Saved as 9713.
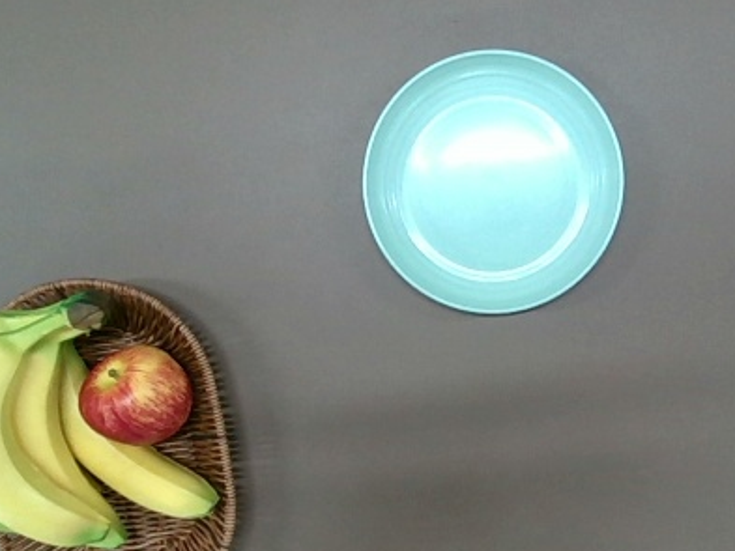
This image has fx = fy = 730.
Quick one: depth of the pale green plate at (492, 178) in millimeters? Roughly 567 mm.
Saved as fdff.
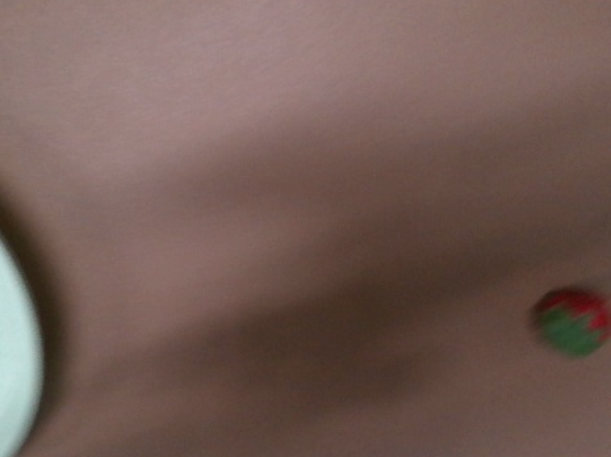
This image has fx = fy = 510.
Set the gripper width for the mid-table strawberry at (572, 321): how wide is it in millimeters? Best guess: 34 mm.
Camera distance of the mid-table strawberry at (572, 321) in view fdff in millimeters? 239 mm or so.
